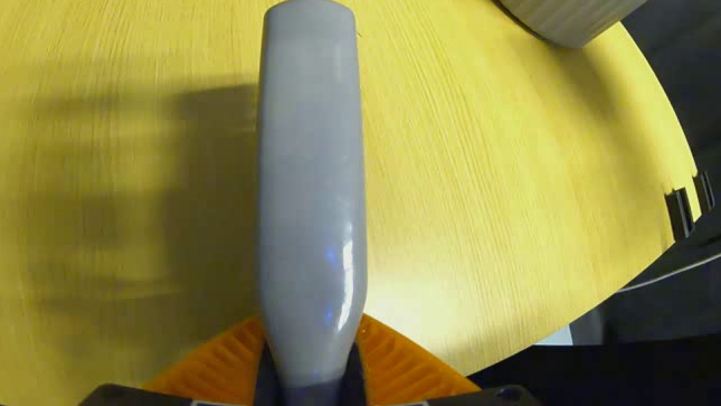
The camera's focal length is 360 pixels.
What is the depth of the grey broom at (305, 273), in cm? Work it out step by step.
Real size ~ 3.1 cm
Edge pixels: (257, 273), (367, 273)
Size in pixels = 367 - 257 = 110 px
Depth = focal length * real size / size in pixels = 360 * 3.1 / 110 = 10.1 cm
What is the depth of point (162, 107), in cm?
20.6
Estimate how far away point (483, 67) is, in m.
0.27
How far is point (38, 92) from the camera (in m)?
0.19
